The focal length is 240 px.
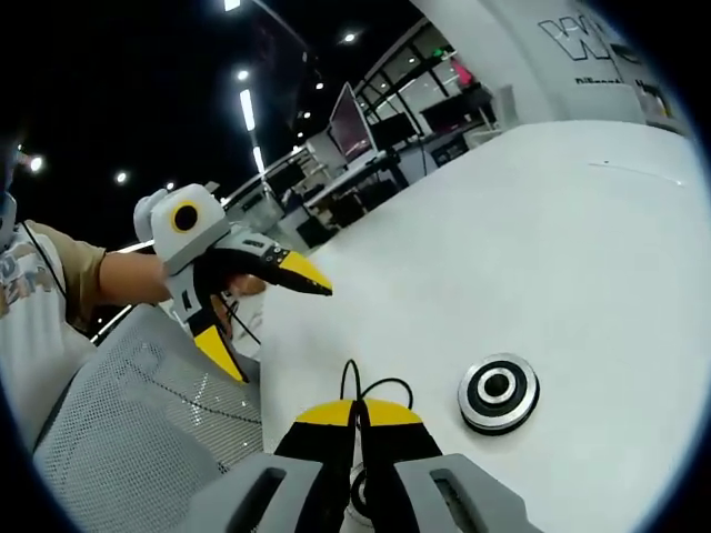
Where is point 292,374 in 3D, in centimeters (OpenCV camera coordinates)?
(-6.5, 9.3, 21.7)

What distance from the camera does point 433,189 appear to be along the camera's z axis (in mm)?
460

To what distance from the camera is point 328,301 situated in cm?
30.3

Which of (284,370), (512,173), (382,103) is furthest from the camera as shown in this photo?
(382,103)

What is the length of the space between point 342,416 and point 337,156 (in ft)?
15.567

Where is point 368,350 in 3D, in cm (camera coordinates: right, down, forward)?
(0.9, 5.7, 19.2)

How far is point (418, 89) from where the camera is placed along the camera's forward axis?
2.467 m

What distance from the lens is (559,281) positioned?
128mm

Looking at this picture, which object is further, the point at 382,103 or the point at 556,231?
the point at 382,103

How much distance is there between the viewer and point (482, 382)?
3.78 inches

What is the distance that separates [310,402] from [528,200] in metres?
0.335

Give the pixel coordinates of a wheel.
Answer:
(497,392)

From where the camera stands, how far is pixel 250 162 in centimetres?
357.0

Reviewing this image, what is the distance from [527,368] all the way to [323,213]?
3793 millimetres

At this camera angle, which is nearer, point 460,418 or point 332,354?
point 460,418

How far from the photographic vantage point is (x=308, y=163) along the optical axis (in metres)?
4.027

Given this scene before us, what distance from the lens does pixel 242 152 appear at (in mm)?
3145

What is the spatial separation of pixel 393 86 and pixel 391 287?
3.980 meters
